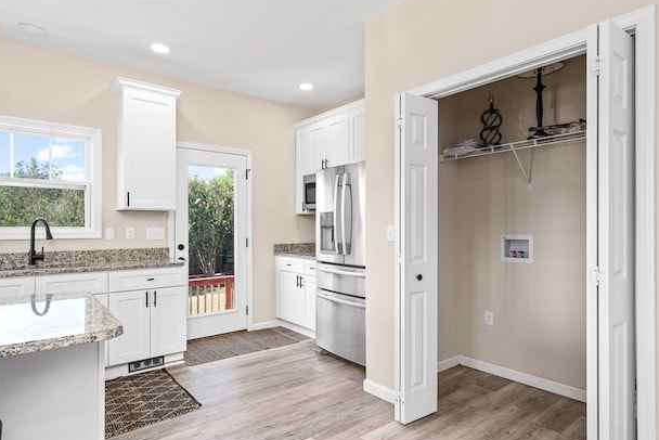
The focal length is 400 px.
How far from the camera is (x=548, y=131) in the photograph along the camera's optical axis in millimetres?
2843

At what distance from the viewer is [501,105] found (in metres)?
3.29

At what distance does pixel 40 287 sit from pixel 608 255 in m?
3.59

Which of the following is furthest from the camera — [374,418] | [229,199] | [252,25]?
[229,199]

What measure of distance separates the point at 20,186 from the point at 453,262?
3847 mm

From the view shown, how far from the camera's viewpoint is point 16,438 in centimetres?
136

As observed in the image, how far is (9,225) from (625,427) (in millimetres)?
4410

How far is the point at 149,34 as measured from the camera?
3280 millimetres

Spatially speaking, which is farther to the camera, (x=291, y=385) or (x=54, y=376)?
(x=291, y=385)

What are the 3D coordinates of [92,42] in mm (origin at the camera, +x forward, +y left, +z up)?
(3447, 2019, 1512)

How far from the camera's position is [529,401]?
280cm

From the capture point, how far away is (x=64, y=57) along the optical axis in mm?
3657

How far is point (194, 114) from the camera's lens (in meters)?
4.40

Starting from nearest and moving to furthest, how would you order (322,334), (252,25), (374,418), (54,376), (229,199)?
1. (54,376)
2. (374,418)
3. (252,25)
4. (322,334)
5. (229,199)

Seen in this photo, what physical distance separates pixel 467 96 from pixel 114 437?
362cm

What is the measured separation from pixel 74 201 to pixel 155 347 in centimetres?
155

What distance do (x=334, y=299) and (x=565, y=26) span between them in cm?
269

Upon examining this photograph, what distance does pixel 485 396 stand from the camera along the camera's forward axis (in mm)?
2901

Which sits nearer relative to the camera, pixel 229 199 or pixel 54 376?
pixel 54 376

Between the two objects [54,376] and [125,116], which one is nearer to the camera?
[54,376]

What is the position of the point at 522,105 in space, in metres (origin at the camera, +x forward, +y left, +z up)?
(3.13, -1.52, 0.90)

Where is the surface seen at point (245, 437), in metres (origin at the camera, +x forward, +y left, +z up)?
(2.39, 0.50, -1.29)

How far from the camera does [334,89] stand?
15.0 feet
